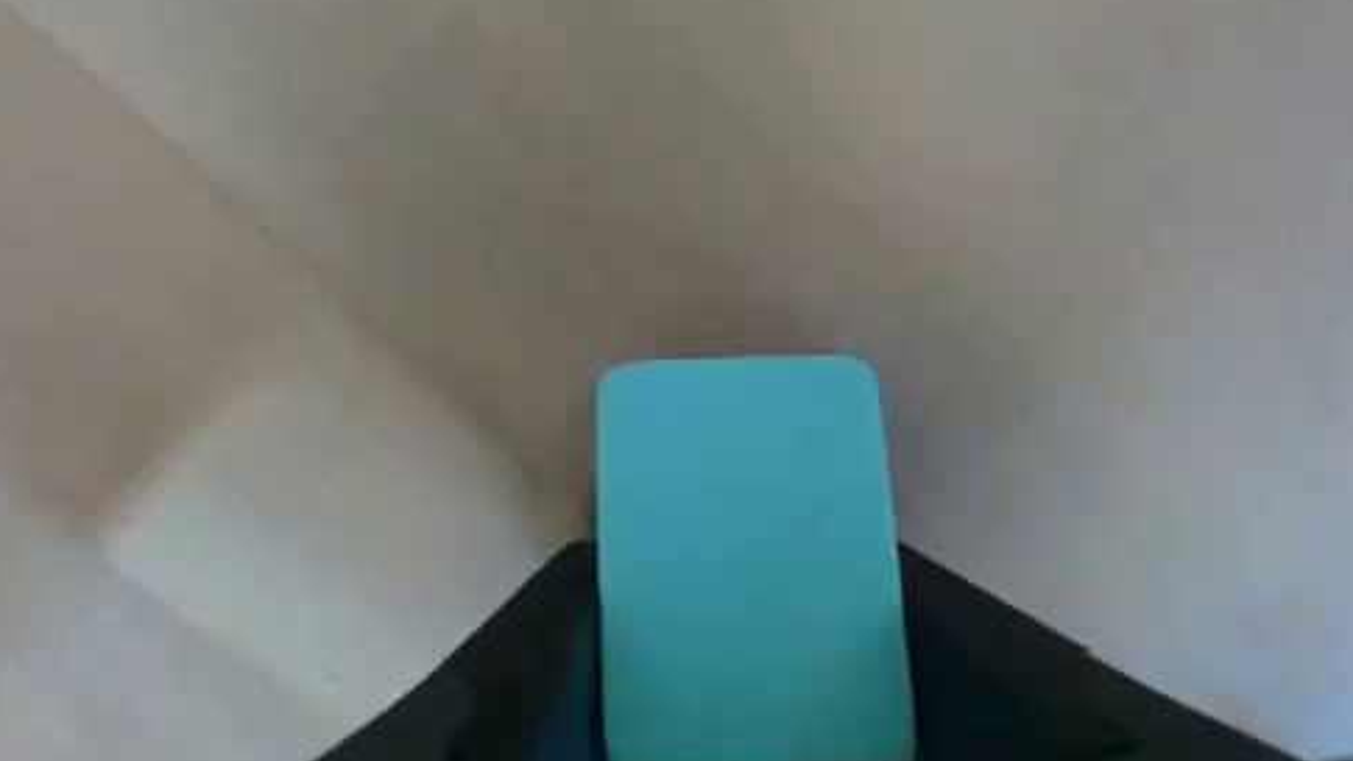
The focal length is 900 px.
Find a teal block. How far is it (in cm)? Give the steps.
Location: (746, 561)
Endpoints: (597, 570), (895, 558)
Span in pixels = sqrt((895 - 597)^2 + (570 - 558)^2) = 298 px
Physical span: about 2.9 cm
Depth = focal length * physical span / span in pixels = 900 * 2.9 / 298 = 8.8 cm
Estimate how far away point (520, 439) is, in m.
0.107
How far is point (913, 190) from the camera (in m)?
0.095
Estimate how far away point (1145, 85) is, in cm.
9.1
